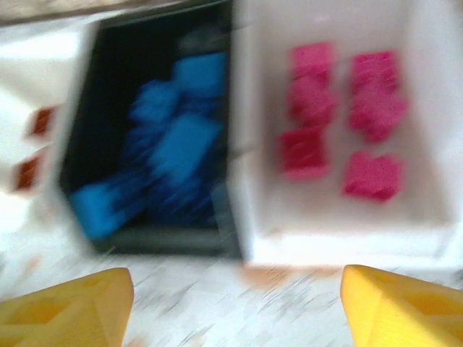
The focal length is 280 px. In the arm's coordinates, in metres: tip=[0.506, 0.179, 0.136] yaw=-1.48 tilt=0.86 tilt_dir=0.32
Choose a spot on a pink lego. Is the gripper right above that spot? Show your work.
Pink lego: at (373, 178)
Where the gripper would land: (279, 285)
Offset right in the image ≈ 0.068 m
Offset up in the image ≈ 0.059 m
Image right, in the arm's axes = (cos(yaw), sin(yaw)) = (cos(-1.48), sin(-1.48)) = (0.091, -0.996)
Image up, in the arm's axes = (-sin(yaw), cos(yaw)) = (0.996, 0.091)
Move = offset right · image right + offset up · image up = 0.068 · (0.091, -0.996) + 0.059 · (0.996, 0.091) = (0.065, -0.062) m
Target = tip + move = (0.506, 0.179) + (0.065, -0.062) = (0.571, 0.117) m
Length of the move = √(0.065² + (-0.062)²) = 0.090 m
Lined up (within 0.02 m)? 0.090 ≥ 0.02, so no
